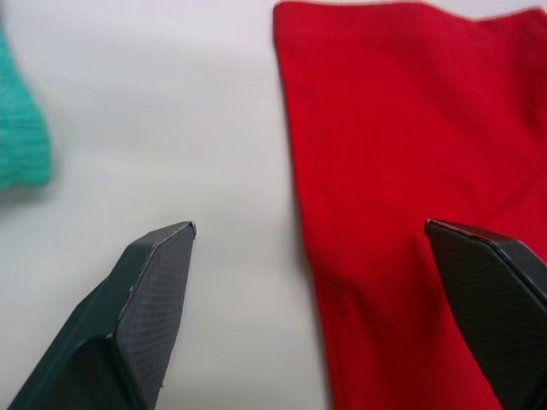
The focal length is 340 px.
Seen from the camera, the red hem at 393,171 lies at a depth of 11.3 centimeters.
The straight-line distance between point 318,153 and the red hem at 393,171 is 2.6 centimeters.
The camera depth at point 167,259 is 7.4 centimeters.
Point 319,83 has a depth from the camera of 12.4 centimeters.
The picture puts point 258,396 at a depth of 8.5 centimeters.
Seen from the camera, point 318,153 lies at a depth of 11.3 centimeters.
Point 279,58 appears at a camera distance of 12.8 centimeters.
